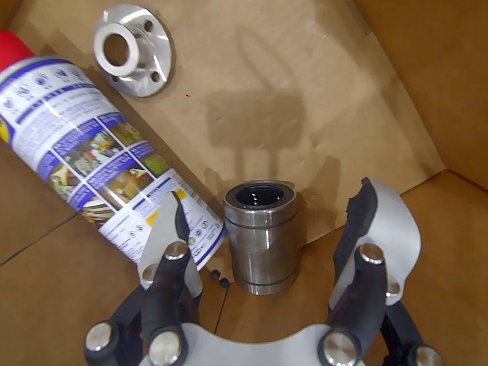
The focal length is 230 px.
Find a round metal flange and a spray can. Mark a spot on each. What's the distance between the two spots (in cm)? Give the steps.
Round metal flange: pixel (143, 72), depth ≈ 14.8 cm
Spray can: pixel (42, 105), depth ≈ 11.8 cm
Offset in the image plane ≈ 5.1 cm
Depth offset = 14.8 - 11.8 = 3.0 cm
Distance = √(offset in the image plane² + depth offset²) = √(5.1² + 3.0²) = 5.9 cm
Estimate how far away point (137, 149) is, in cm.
14.4
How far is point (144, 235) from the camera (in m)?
0.140
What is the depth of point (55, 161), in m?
0.124
